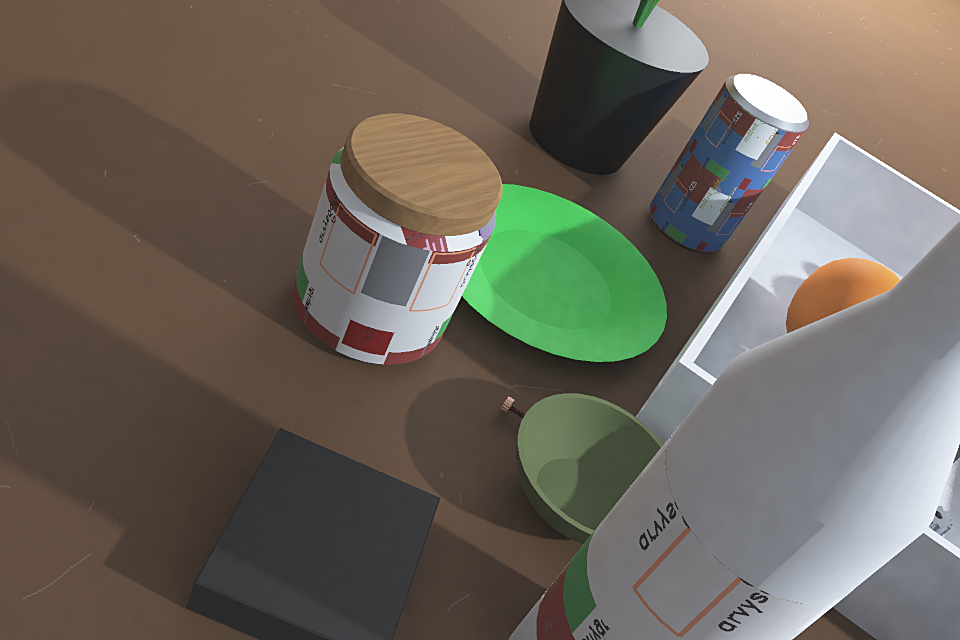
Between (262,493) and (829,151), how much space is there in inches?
21.77

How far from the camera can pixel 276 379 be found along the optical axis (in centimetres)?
47.1

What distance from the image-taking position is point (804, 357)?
0.27 metres

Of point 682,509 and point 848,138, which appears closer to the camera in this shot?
point 682,509

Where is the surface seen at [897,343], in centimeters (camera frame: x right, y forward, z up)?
(11.3, 25.0, -0.6)

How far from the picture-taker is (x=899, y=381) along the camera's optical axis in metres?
0.25

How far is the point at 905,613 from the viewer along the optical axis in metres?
0.48

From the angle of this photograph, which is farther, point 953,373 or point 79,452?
point 79,452

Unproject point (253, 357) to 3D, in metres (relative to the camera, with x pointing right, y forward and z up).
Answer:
(-0.117, 0.476, -0.019)

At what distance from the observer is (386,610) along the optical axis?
14.88 inches

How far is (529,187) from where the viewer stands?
0.66m

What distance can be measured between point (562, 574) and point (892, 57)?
1116 millimetres

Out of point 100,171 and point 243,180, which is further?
point 243,180

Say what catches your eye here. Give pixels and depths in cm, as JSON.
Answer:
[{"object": "can", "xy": [727, 162], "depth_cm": 65.2}, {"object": "box", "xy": [316, 549], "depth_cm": 38.6}]

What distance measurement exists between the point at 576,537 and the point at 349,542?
11.2 centimetres

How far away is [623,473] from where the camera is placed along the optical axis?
499 mm

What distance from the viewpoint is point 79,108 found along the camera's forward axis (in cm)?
56.4

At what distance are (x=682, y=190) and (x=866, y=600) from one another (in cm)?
31.6
